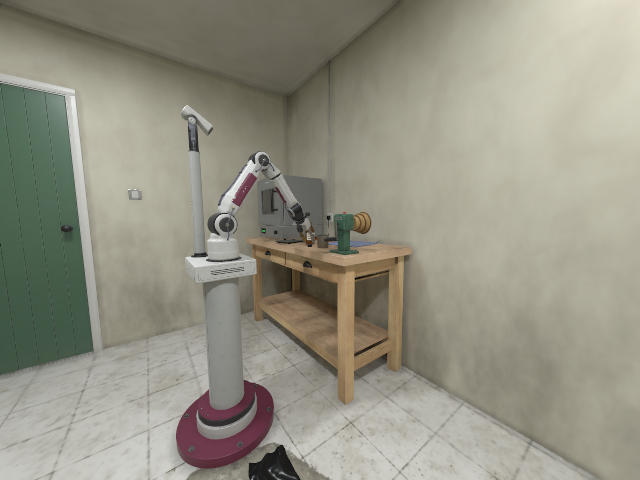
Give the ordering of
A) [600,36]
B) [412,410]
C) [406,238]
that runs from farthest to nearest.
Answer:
[406,238] → [412,410] → [600,36]

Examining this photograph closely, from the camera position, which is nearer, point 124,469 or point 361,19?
point 124,469

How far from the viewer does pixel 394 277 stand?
5.167 ft

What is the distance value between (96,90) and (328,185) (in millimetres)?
1981

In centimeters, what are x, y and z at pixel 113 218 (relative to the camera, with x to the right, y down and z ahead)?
(-171.2, -17.8, 192.6)

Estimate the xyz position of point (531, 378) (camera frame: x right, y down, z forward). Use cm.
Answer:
(101.4, 66.4, 111.4)

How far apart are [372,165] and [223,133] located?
1.594 metres

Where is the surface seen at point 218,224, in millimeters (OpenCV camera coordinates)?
(-476, -73, 1090)

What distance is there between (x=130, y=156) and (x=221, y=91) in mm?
1066

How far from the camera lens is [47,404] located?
54.15 inches

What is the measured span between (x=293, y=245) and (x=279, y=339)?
36.90 inches

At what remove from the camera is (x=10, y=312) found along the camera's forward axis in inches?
64.53

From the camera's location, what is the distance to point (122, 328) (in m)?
2.014

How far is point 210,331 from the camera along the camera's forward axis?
112.0 cm

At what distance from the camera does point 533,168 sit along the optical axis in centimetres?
105.9

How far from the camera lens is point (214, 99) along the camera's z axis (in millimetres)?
2306

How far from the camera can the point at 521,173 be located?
1.093 meters

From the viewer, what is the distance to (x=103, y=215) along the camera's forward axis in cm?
188.8

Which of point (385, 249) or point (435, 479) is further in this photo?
point (385, 249)

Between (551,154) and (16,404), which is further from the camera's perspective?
(16,404)

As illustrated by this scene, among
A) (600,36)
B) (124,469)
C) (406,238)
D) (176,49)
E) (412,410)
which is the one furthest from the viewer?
(176,49)

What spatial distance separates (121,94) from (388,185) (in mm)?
2273

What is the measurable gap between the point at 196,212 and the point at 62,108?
1575 millimetres
